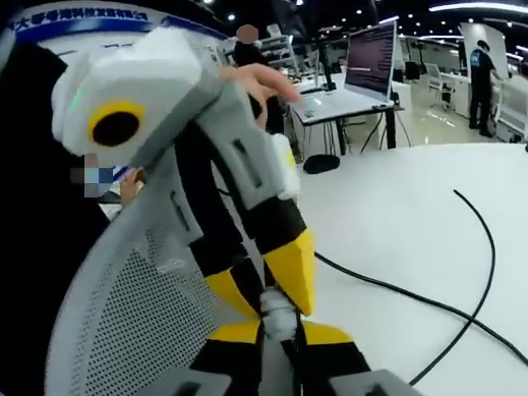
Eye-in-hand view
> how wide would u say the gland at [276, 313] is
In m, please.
0.02m
